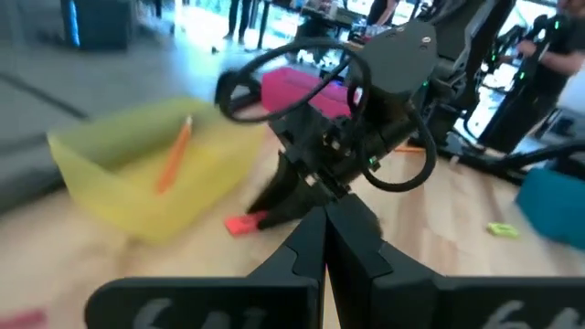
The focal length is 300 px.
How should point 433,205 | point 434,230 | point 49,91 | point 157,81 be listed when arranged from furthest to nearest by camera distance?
1. point 157,81
2. point 49,91
3. point 433,205
4. point 434,230

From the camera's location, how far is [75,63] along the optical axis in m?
2.528

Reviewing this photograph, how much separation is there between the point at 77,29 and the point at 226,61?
1.493 meters

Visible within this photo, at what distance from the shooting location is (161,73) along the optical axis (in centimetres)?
280.5

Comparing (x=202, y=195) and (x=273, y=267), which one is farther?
(x=202, y=195)

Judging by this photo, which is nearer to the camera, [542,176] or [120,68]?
[542,176]

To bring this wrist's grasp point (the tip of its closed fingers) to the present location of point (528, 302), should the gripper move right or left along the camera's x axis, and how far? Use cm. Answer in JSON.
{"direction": "right", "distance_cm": 1.8}

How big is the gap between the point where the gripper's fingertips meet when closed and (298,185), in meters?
0.203

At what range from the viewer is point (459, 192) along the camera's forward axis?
515 mm

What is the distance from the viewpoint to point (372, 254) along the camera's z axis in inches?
2.65

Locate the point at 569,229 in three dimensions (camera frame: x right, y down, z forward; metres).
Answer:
(0.412, 0.094, 0.441)

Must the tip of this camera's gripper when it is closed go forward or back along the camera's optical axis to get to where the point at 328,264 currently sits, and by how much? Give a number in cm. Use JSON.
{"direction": "back", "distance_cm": 1.7}

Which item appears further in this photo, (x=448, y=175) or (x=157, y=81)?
(x=157, y=81)

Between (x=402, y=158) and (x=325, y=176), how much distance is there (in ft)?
1.122

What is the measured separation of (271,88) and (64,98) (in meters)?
2.145

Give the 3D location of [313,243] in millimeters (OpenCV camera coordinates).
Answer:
(4, 19, 74)

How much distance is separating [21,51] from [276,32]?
270.5cm

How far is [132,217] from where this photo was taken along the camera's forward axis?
25.1 centimetres

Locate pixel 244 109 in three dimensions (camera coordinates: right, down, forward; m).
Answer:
(-0.099, -0.113, 0.573)

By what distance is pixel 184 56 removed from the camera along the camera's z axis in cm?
341.4

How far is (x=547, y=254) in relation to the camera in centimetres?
42.1

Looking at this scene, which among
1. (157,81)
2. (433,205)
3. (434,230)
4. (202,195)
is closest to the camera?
(202,195)

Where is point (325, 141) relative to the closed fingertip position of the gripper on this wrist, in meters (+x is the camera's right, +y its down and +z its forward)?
(0.017, -0.042, 0.152)

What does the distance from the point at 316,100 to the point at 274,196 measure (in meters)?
0.292

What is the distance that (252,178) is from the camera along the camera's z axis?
0.393 metres

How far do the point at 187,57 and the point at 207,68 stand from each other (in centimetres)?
39.7

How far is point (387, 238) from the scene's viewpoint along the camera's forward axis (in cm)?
36.0
